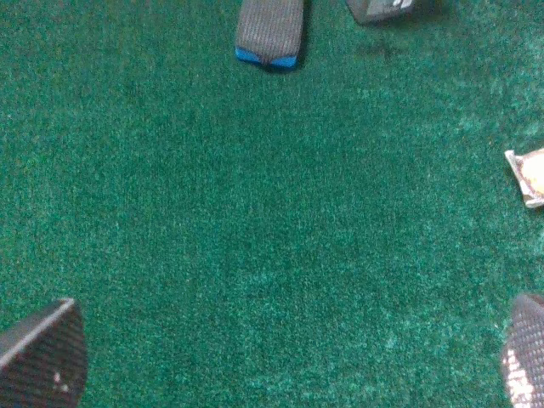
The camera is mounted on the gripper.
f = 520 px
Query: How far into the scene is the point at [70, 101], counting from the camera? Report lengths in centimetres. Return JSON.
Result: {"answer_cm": 43.4}
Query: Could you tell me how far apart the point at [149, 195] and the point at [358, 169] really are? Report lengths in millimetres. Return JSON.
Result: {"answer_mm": 172}
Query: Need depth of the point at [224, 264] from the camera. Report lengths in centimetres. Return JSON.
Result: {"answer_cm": 39.1}
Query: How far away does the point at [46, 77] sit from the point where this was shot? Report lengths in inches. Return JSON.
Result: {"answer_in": 17.4}
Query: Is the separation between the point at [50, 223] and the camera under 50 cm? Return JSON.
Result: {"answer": true}
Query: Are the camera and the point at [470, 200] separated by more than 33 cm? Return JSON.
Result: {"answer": true}
